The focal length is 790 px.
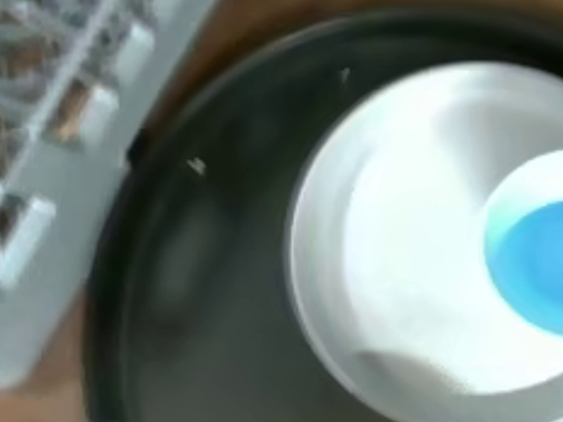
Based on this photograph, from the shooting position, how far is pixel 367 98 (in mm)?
446

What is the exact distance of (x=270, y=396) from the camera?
0.442m

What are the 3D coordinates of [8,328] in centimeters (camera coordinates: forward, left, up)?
(46.4, 16.1, -6.9)

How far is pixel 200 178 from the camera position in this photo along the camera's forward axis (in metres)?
0.477

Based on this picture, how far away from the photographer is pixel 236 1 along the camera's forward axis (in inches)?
19.16

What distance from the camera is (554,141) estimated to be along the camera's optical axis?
40.2 cm

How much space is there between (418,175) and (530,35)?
0.304 ft

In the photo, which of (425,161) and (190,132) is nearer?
(425,161)

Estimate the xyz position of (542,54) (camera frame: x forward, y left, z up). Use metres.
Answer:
(0.404, -0.135, 0.081)

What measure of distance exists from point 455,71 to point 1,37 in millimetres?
311

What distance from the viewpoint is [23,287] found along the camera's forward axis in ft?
1.498

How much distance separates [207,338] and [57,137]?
143 millimetres

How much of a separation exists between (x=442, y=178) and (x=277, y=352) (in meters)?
0.133

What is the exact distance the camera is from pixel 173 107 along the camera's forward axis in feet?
1.597

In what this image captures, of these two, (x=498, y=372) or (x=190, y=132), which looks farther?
(x=190, y=132)

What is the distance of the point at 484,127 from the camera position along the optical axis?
417 mm

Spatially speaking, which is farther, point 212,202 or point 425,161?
point 212,202

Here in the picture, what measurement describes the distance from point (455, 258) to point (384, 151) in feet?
0.228

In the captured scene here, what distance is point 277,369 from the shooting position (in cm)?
44.3

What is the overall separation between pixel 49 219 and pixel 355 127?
0.588 feet

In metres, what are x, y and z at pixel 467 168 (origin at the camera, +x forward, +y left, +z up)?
(0.418, -0.098, 0.023)
